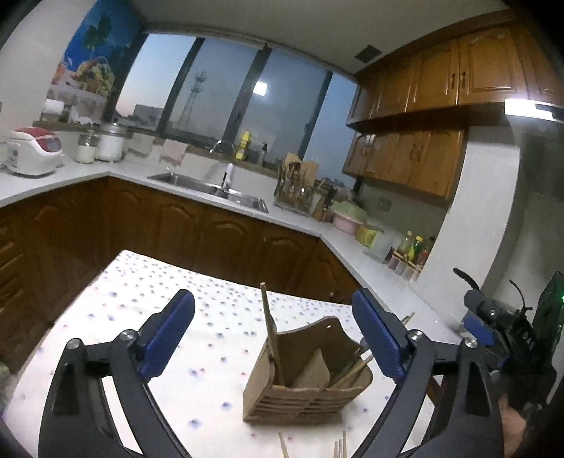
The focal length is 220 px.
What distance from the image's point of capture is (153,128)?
1.605 meters

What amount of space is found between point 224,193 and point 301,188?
563 mm

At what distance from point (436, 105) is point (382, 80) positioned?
72.3 centimetres

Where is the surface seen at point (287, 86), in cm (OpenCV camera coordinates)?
(14.4, -133.4, 167.4)

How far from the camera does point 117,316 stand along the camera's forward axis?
30.7 centimetres

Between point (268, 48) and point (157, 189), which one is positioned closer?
point (157, 189)

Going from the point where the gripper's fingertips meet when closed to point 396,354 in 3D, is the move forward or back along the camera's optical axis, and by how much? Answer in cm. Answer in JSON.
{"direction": "back", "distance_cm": 6.7}

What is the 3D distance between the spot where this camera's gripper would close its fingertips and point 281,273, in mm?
1286

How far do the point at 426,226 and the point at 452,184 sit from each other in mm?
452

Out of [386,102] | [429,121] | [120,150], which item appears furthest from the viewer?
[120,150]

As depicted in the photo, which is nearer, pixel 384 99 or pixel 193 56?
pixel 384 99

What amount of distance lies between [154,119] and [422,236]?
2.310 metres

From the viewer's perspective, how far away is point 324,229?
4.822 feet

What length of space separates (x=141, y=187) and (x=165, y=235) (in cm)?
33.2

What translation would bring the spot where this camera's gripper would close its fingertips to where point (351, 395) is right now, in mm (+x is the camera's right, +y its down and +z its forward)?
(109, 187, 86)

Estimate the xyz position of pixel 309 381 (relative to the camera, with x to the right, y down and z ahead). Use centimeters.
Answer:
(4.8, 19.4, 23.0)

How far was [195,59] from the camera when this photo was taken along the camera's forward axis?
146.4cm

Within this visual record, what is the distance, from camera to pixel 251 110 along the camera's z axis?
1.708 metres

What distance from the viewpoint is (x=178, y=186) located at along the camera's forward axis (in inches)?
48.36

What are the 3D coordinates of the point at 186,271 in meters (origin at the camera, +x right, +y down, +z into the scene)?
(-0.228, 0.107, 0.546)

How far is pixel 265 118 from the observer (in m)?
1.744

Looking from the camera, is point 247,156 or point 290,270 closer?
point 290,270

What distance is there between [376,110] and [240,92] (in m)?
1.160

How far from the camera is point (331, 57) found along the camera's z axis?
1453 mm

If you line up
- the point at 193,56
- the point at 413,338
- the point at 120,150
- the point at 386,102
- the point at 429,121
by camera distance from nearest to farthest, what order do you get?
the point at 413,338 < the point at 429,121 < the point at 386,102 < the point at 120,150 < the point at 193,56

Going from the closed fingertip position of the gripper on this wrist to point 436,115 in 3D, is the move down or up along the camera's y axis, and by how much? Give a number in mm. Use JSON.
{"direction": "up", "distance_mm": 628}

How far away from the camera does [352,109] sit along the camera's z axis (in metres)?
1.628
